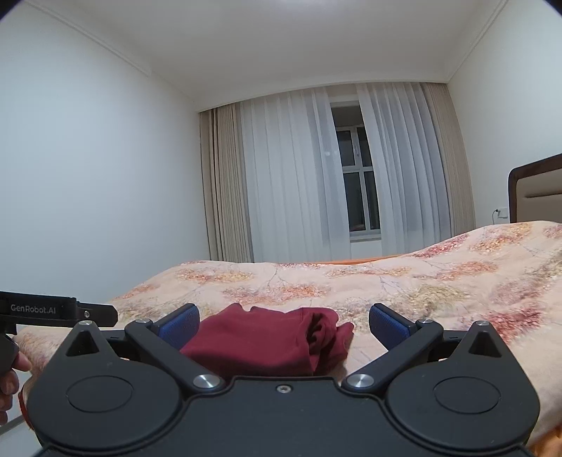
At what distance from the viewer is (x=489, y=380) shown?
0.148ft

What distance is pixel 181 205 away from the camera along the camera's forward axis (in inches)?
104.14

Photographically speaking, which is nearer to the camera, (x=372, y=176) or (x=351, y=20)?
(x=351, y=20)

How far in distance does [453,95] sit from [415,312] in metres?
3.338

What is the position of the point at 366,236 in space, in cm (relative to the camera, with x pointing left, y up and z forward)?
(-100.9, 6.3, 318.1)

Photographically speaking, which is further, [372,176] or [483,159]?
[372,176]

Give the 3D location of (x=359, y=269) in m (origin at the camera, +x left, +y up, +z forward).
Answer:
(-0.258, -0.098, 0.893)

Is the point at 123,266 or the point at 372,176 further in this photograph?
the point at 372,176

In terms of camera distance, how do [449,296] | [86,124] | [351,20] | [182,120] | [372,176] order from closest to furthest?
[449,296], [86,124], [351,20], [182,120], [372,176]

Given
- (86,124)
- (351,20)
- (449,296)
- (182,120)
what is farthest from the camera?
(182,120)

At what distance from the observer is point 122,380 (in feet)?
0.160

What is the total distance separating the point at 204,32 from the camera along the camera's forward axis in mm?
1742

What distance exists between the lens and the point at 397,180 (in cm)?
279.8

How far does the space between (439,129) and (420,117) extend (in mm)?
275

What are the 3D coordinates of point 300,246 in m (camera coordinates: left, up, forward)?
(-0.175, -0.055, 3.047)

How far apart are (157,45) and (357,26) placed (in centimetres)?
190.5

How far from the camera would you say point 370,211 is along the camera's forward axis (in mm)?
3610

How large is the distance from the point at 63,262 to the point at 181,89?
93.82 inches

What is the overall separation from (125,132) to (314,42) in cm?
198.7

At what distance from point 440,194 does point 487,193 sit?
610 mm

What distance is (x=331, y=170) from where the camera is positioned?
2948mm

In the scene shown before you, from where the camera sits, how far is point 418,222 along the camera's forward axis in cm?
277.3

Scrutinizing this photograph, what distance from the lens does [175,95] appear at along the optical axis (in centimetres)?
248.7
